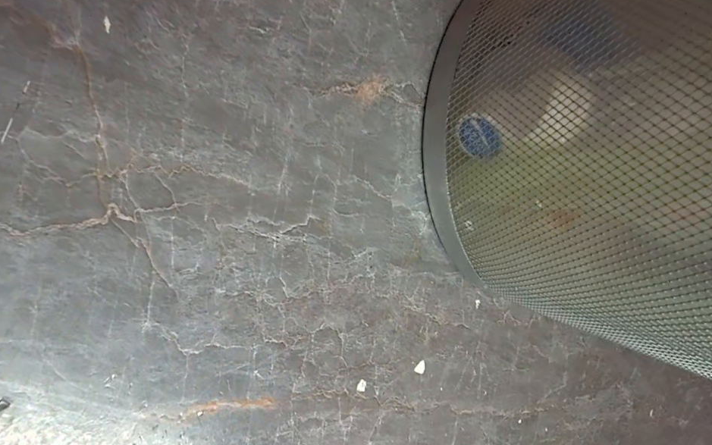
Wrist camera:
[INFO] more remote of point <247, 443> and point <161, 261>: Point <247, 443>.
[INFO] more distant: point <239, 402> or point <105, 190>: Point <239, 402>.
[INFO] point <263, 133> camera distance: 248 mm.
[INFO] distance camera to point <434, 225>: 336 mm.
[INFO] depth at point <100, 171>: 198 mm.
